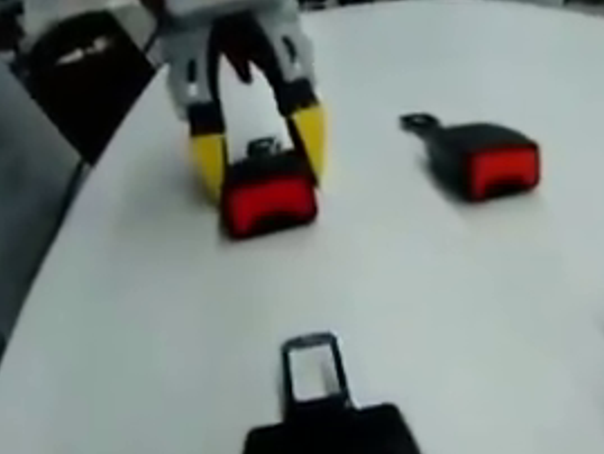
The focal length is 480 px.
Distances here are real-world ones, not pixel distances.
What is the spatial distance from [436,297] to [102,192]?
0.30m

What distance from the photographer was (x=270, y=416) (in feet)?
0.51

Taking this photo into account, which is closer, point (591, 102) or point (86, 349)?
point (86, 349)

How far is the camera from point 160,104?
0.65 meters

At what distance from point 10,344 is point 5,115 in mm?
263

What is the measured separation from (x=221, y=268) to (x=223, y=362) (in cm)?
6.9

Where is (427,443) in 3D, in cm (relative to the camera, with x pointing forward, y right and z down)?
(13.2, 3.9, 6.7)

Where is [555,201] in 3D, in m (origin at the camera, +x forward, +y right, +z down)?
(0.241, 0.143, -0.018)

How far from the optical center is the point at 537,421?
129mm

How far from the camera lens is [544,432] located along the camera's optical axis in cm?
12.5

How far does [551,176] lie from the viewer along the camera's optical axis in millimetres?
268

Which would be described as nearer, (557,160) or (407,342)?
(407,342)

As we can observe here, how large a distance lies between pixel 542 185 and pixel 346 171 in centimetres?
12.7

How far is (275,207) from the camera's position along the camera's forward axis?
0.833 ft

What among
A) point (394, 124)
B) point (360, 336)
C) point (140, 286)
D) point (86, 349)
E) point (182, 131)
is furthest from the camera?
point (182, 131)

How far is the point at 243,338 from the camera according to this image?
0.632 ft

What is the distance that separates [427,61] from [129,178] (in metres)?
0.41

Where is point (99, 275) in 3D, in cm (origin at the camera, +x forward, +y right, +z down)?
(26.2, -12.0, 2.6)

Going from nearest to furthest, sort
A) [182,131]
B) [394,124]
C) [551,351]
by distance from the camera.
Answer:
[551,351], [394,124], [182,131]

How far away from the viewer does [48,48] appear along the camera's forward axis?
105.8cm

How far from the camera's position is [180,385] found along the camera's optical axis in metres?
0.17

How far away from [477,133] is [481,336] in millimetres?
144
